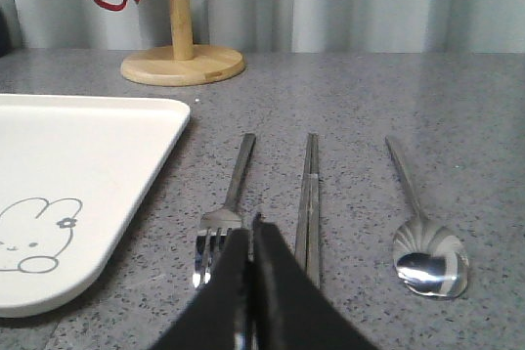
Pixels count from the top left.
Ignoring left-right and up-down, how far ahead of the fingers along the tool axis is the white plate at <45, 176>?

around 21.1 centimeters

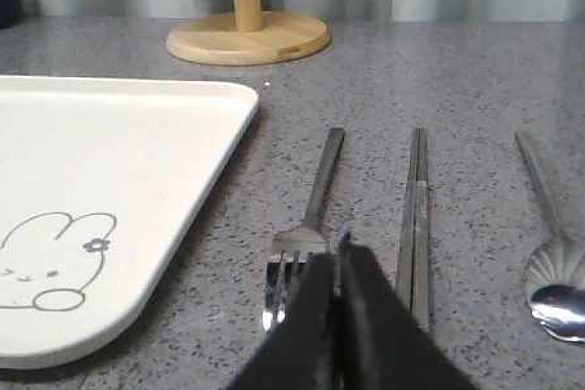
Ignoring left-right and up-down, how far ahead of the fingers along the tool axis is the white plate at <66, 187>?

around 20.8 centimeters

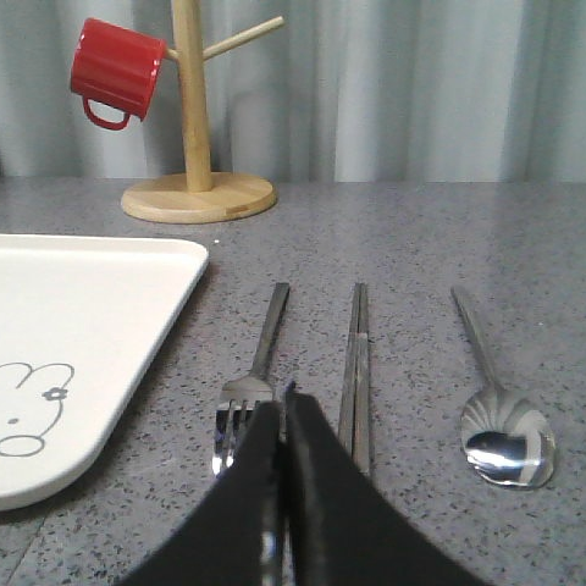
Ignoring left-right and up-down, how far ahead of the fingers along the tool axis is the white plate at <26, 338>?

around 20.9 centimeters

